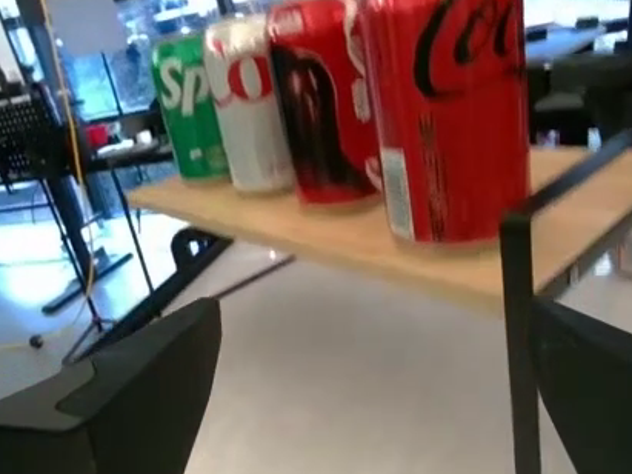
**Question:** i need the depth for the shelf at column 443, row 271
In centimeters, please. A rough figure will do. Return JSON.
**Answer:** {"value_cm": 21}

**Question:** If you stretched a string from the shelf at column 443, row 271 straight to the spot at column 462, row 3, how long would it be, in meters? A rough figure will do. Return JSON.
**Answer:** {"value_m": 0.10}

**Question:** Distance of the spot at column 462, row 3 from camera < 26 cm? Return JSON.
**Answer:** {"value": true}

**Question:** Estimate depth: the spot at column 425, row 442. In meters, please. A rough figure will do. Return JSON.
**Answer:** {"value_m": 0.32}

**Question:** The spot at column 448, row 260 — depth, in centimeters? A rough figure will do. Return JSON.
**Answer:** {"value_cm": 21}

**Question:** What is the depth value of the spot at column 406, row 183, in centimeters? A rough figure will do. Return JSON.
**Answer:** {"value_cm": 21}

